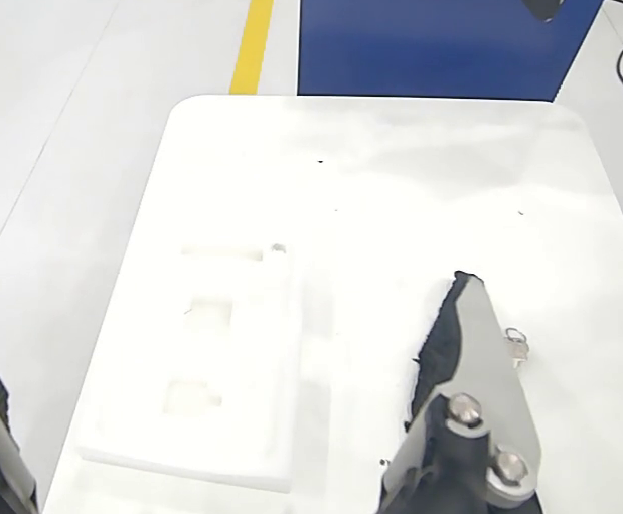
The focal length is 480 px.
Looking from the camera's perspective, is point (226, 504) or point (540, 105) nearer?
point (226, 504)

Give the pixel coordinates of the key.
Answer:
[519,346]

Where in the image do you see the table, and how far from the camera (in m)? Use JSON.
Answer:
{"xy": [392, 165], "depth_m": 0.687}

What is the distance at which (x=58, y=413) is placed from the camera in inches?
40.28

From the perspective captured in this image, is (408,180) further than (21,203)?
No

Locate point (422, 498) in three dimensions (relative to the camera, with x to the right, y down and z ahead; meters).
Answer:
(0.017, 0.037, 0.079)

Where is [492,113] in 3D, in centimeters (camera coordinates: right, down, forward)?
(25.7, -20.7, 75.2)

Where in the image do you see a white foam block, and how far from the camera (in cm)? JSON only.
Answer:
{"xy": [190, 358], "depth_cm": 47.0}

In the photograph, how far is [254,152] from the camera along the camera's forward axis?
692 mm

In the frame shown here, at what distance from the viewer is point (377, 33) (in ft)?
2.471

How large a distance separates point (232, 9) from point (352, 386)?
6.408ft

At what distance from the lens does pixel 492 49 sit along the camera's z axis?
767mm

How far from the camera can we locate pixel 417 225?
62.7 centimetres

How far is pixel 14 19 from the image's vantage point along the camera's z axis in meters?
1.977

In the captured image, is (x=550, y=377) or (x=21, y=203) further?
(x=21, y=203)

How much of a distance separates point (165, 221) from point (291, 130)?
0.253 m

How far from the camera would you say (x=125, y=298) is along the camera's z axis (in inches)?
19.63

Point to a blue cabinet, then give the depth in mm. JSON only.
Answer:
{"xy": [433, 33], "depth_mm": 747}

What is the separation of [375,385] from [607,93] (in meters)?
1.689

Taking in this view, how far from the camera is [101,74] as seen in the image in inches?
68.86

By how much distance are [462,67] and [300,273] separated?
464 millimetres
